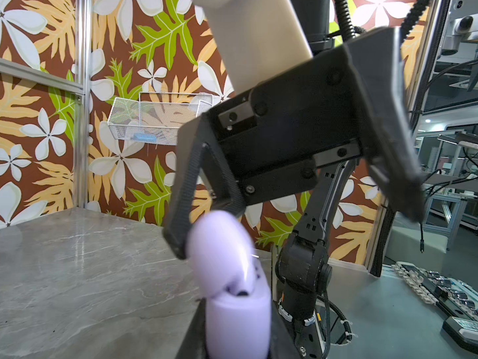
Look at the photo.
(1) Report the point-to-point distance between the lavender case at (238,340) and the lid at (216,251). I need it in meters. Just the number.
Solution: 0.023
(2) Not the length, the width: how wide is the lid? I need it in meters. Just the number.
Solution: 0.022
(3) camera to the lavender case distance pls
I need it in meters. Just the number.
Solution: 0.061
